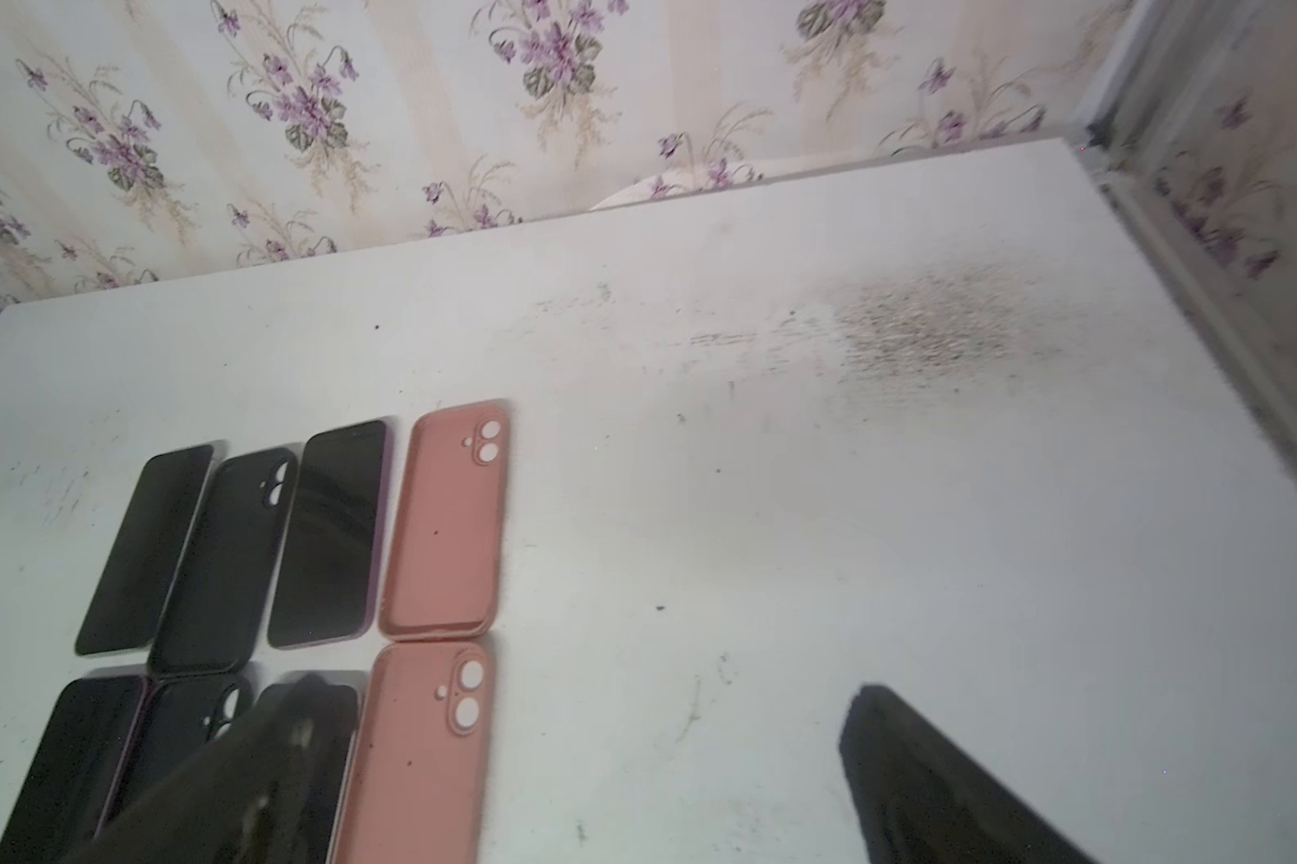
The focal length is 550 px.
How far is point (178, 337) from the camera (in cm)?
56.0
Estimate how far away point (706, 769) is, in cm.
26.9
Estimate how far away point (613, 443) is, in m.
0.375
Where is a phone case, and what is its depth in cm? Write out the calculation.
Pixel: (440, 587)
Edge pixels: (435, 638), (456, 407)
Apparent span = √((456 - 435)² + (638 - 407)²) = 232 px
Actual span ≈ 15.4 cm
Distance = focal length × actual span / apparent span = 550 × 15.4 / 232 = 36.5 cm
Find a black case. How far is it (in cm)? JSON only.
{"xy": [204, 641], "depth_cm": 36.6}
